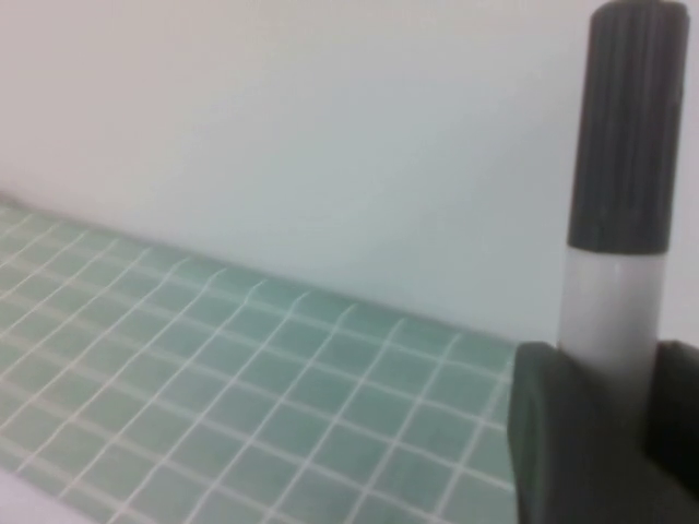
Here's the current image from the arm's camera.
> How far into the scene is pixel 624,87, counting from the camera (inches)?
roughly 3.9 inches
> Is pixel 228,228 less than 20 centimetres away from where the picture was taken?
no
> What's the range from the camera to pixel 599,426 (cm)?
roughly 8.4 centimetres
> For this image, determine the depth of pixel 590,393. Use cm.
roughly 9.4 centimetres
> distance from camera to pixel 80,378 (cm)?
roughly 53.5 centimetres
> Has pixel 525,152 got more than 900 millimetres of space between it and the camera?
no
